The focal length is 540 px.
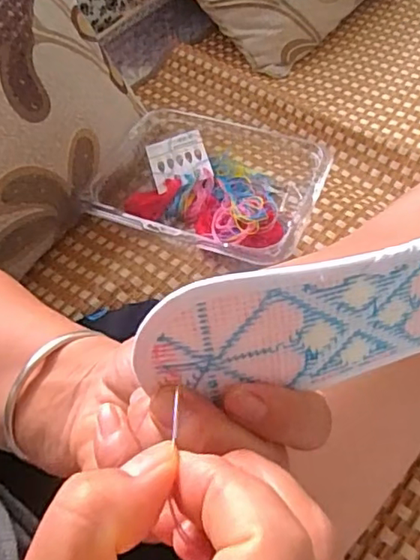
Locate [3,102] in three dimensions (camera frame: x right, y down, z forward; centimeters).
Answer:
(-18.3, -15.9, 47.3)

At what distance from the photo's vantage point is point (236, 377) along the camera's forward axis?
0.20 metres

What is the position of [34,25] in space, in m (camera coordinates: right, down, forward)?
(-0.168, -0.242, 0.488)

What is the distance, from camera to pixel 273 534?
0.14 m

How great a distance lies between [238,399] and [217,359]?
15 millimetres

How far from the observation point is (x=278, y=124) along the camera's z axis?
0.68m

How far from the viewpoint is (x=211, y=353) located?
196 millimetres

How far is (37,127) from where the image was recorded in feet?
1.64

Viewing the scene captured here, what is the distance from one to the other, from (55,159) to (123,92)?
0.421 feet

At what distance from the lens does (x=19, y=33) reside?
18.80 inches

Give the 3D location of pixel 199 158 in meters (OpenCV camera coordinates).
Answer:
(-0.011, -0.142, 0.610)

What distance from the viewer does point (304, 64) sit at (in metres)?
0.71

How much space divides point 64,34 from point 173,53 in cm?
24.4

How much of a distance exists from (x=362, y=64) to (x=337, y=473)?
54.8 centimetres

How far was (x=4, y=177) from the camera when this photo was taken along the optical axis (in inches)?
19.16

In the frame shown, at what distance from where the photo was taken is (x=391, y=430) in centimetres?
39.6
